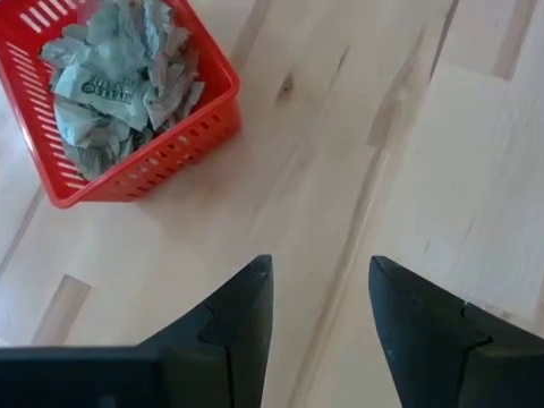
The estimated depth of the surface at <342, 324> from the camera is 7.8 in.
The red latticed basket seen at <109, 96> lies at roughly 8.8 in from the camera.
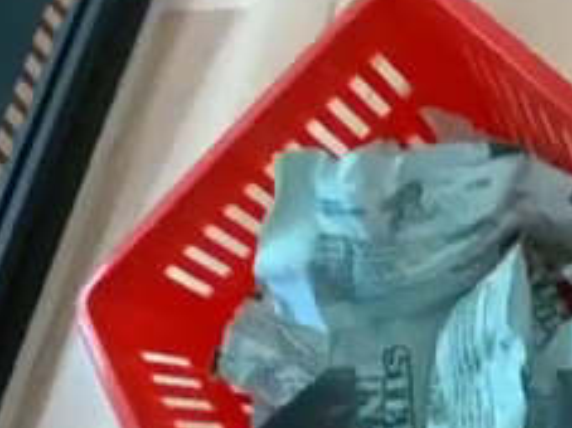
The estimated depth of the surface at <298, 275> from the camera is 5.8 in.
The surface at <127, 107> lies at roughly 12.3 in from the camera.
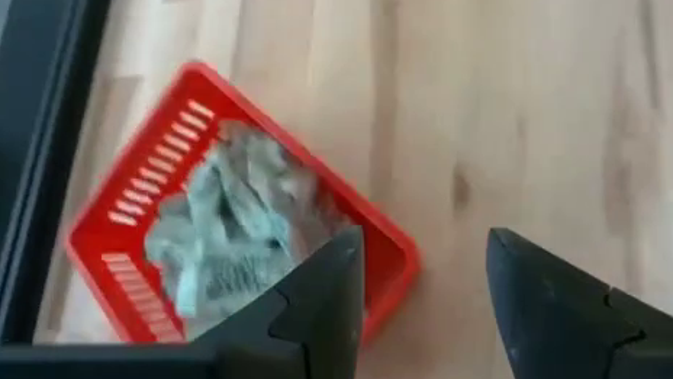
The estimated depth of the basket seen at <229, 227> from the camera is 8.5 in.
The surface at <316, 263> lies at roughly 3.4 in from the camera.
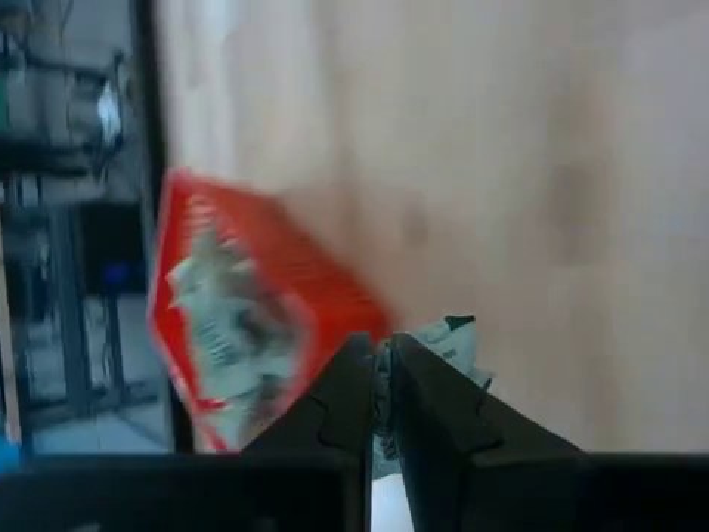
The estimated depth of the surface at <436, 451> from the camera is 2.7 in.
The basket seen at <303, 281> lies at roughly 8.0 in from the camera.
